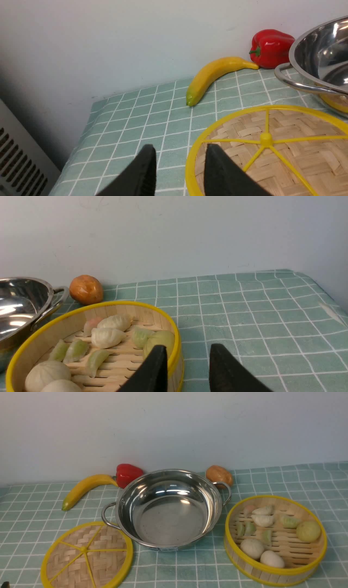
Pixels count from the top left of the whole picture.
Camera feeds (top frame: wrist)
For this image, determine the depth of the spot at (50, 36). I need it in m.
0.556 m.
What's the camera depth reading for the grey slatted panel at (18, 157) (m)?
0.584 m.
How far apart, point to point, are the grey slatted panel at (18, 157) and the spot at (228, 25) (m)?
0.567 m.
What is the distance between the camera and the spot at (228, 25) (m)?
0.511 m.
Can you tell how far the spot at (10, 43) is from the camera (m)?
0.572 m.
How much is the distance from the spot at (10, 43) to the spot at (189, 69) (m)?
0.422 m.
